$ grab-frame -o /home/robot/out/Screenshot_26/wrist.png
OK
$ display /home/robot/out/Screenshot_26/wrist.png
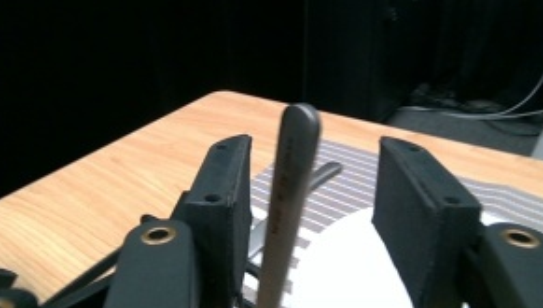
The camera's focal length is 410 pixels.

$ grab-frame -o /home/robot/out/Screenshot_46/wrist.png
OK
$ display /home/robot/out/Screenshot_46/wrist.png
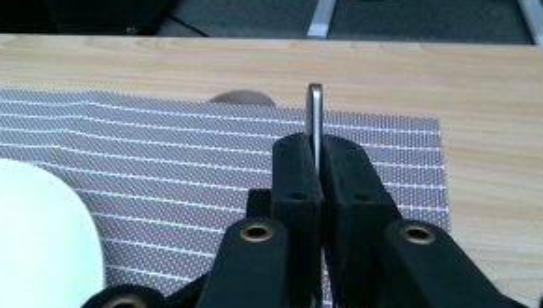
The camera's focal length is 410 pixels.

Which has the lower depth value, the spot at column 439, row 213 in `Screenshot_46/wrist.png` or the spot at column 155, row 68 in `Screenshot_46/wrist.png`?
the spot at column 439, row 213 in `Screenshot_46/wrist.png`
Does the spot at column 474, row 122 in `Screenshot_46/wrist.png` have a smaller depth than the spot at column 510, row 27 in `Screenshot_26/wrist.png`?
yes
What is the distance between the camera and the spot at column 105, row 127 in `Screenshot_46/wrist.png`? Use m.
~0.25 metres
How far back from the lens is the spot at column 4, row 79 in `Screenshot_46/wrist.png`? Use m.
~0.30 metres
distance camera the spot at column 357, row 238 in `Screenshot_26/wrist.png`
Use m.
~0.34 metres
